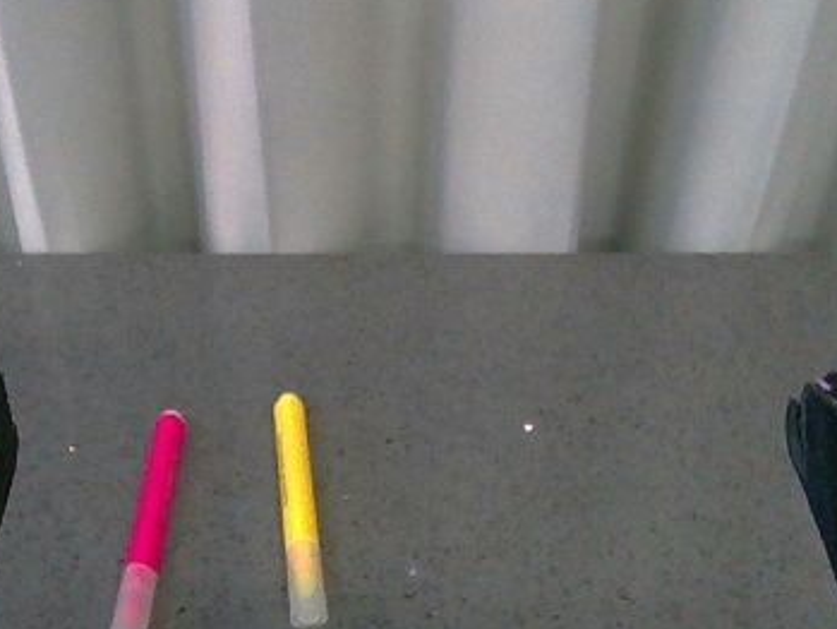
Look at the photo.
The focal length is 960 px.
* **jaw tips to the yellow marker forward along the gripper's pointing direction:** 0.249 m
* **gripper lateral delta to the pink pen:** Left: 0.082 m
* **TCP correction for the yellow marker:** Left: 0.016 m; down: 0.281 m
